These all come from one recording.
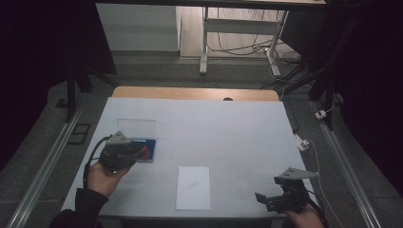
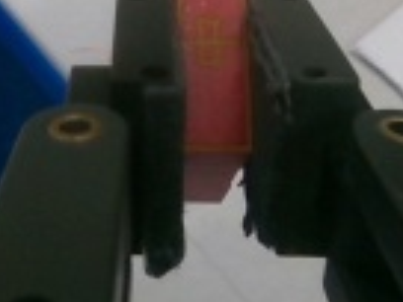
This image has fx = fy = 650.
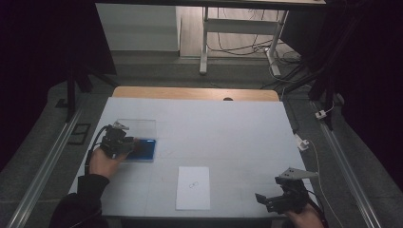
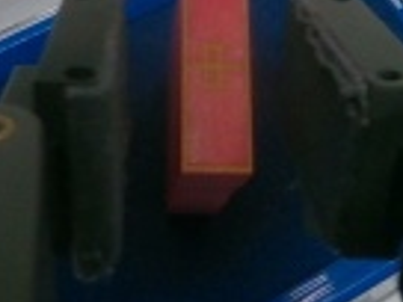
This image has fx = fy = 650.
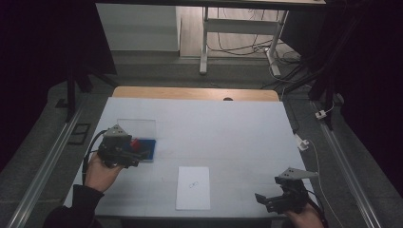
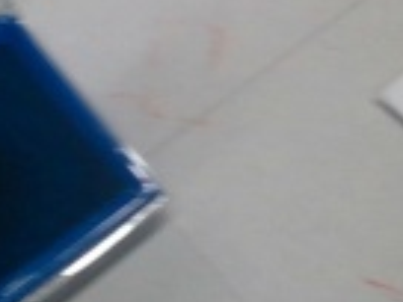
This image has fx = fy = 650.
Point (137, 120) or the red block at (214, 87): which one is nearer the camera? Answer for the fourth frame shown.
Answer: red block at (214, 87)
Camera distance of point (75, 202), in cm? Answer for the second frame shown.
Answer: 6.7
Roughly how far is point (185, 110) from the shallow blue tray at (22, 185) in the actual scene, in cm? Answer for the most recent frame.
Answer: 6.5
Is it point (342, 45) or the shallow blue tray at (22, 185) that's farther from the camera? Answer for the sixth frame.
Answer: point (342, 45)
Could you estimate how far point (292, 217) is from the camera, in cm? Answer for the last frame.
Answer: 22.0
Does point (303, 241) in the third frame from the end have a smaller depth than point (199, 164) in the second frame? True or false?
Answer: false
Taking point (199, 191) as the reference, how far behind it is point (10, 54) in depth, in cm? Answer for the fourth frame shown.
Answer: 2.7
